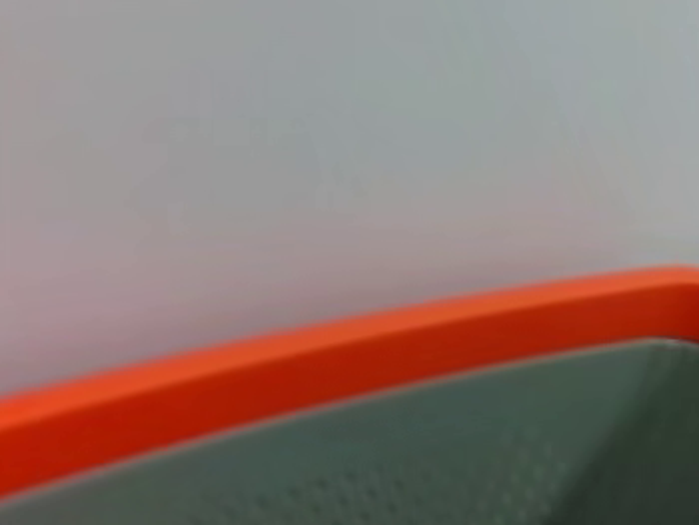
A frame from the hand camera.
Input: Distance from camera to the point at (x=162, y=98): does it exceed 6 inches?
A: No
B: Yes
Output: B
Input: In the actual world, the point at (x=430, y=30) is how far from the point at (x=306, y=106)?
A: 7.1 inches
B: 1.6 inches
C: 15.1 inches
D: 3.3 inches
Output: B
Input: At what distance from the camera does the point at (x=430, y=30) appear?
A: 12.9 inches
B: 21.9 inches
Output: A
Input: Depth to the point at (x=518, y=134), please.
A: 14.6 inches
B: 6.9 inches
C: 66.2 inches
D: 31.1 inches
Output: A
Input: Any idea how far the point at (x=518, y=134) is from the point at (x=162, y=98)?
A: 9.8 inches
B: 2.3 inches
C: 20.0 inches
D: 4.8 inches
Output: D
